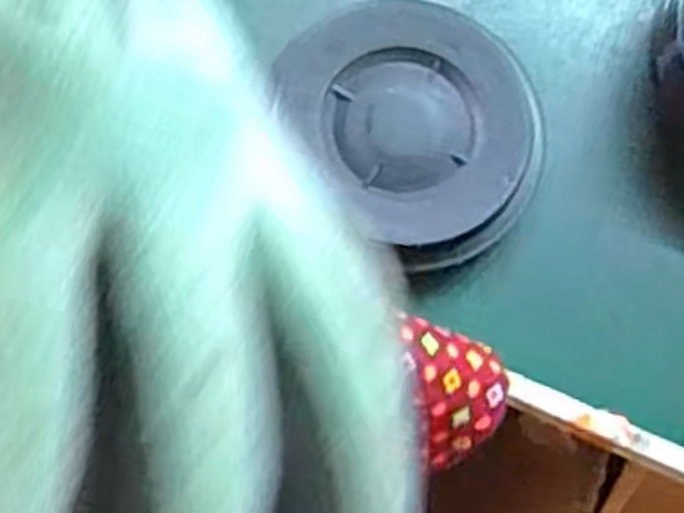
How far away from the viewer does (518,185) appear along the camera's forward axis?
43.0cm

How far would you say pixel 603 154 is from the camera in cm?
46.6

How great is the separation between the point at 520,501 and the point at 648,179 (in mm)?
158

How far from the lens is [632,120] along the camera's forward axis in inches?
18.64

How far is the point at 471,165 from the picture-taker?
0.43 metres

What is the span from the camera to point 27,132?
0.318 ft

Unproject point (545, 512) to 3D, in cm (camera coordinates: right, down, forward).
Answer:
(9.2, 11.7, 47.2)

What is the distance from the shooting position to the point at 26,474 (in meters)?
0.10

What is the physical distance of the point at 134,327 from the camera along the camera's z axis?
10.7 centimetres

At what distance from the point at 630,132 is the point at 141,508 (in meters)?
0.41

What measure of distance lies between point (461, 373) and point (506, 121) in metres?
0.12

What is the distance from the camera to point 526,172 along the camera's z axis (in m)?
0.43

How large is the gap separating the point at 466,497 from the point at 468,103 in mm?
181

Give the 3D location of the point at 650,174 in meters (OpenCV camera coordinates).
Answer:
(0.139, -0.038, 0.467)

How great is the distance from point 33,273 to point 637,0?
1.432 feet

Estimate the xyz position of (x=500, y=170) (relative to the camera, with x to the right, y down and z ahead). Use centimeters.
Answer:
(6.6, -3.6, 42.8)

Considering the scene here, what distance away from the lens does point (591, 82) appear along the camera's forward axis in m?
0.47
